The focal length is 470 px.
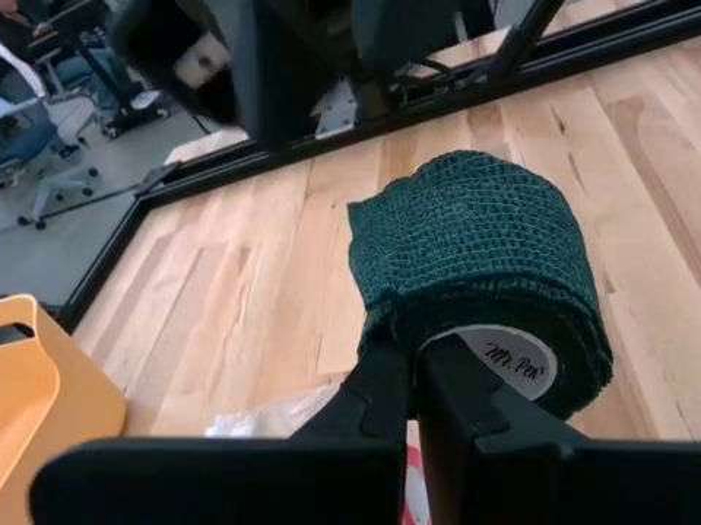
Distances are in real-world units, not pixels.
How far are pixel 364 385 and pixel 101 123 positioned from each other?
16.463 feet

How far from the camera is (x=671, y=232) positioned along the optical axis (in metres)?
0.321

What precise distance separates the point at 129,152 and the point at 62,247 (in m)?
1.194

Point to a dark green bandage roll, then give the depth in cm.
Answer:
(481, 270), 9.3 cm

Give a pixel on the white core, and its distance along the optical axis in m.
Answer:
(508, 358), 0.103 m

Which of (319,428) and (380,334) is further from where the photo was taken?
(380,334)

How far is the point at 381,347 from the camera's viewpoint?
0.295 ft

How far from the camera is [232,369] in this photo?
1.332ft

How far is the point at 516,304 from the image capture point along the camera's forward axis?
9.4 cm

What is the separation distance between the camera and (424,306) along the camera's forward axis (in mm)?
96

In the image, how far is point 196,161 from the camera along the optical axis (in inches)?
28.43

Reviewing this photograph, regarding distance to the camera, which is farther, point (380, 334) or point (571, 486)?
point (380, 334)

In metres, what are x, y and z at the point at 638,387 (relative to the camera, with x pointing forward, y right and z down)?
(0.260, 0.163, 0.071)

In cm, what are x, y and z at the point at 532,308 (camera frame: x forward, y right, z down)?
(9.4, 3.7, 0.9)

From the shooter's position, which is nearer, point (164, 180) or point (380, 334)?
point (380, 334)

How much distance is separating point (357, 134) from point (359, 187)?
0.343 feet

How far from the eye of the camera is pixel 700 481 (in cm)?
3.4

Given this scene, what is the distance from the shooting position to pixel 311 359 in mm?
377

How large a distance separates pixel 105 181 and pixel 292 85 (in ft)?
13.522
